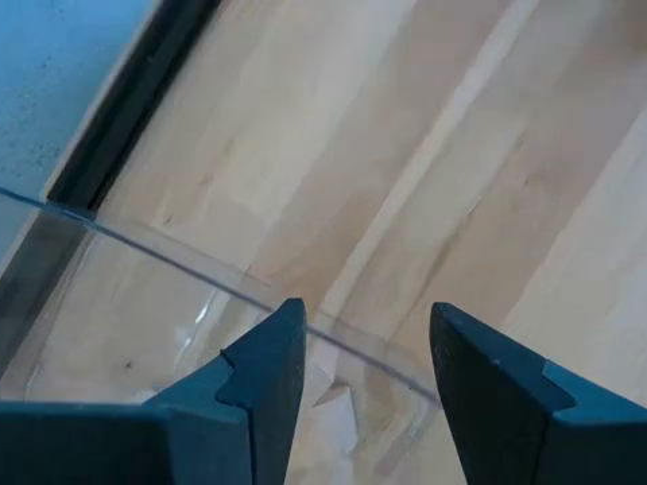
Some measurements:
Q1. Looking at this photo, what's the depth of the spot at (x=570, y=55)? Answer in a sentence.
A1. I'd estimate 0.242 m.

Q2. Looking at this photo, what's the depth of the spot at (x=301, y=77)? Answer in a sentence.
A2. I'd estimate 0.253 m.

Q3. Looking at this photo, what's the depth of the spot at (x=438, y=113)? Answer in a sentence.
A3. I'd estimate 0.248 m.

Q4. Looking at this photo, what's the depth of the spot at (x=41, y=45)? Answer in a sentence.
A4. I'd estimate 0.265 m.

